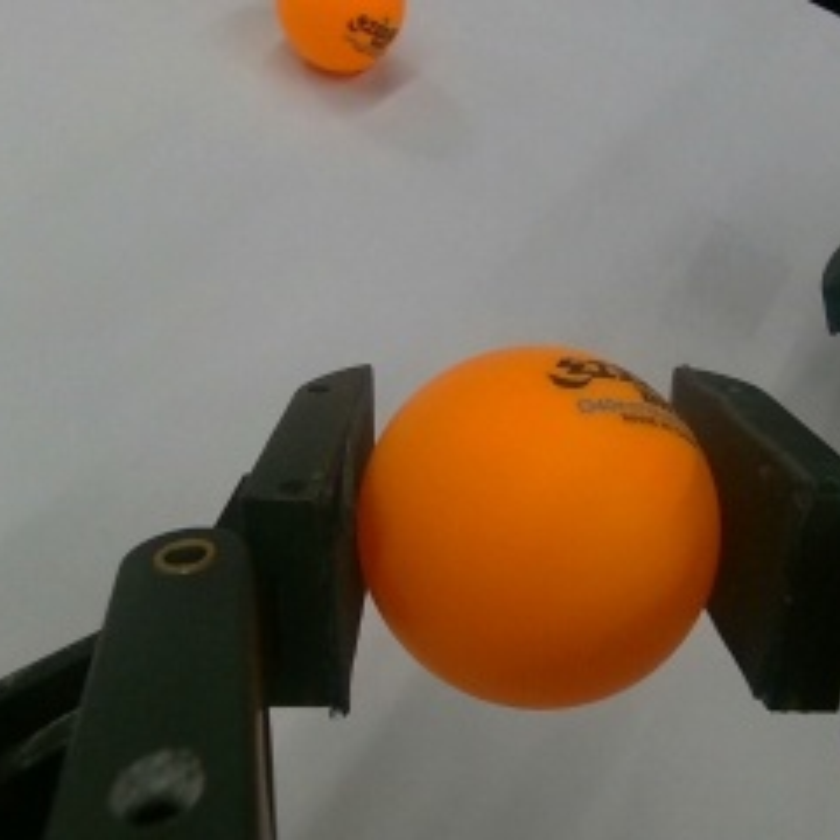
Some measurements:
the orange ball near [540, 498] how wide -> about 40 mm
